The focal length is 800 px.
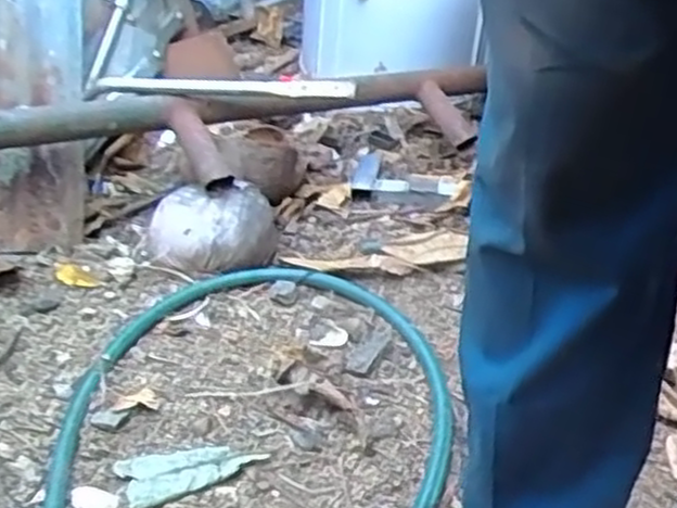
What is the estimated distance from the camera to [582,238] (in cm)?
50.4

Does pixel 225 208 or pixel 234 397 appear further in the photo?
pixel 225 208

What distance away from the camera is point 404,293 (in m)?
1.140

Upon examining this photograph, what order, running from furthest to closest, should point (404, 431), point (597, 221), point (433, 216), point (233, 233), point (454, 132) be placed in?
1. point (454, 132)
2. point (433, 216)
3. point (233, 233)
4. point (404, 431)
5. point (597, 221)

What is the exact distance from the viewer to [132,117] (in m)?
1.260

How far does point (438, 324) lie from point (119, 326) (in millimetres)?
433

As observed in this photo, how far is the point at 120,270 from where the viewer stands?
3.913ft

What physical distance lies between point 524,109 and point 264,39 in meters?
1.720

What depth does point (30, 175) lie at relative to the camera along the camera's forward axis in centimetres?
134.6

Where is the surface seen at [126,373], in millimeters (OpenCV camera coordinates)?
(-267, 151, 998)

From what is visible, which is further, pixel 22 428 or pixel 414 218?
pixel 414 218

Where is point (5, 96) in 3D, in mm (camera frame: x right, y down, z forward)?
(-583, -277, 1380)

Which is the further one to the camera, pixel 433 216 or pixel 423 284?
pixel 433 216

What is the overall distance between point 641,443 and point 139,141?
117.6 cm

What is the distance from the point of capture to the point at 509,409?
59.2cm

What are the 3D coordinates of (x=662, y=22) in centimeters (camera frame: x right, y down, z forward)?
(17.5, -12.5, 43.3)

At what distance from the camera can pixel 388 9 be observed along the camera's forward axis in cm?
163.0

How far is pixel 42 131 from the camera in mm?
1306

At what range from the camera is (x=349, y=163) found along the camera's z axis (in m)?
1.549

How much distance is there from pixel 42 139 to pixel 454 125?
2.357ft

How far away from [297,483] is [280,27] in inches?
60.71

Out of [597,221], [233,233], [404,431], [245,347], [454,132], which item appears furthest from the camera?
[454,132]

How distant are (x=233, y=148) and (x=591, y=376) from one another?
0.856 m
